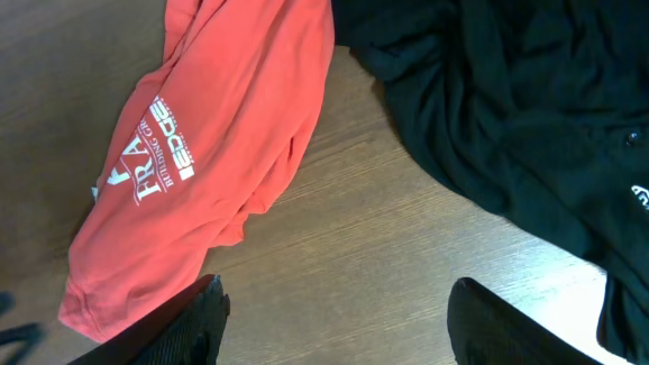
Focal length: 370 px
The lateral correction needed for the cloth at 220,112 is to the left.
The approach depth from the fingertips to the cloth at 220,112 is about eleven inches.
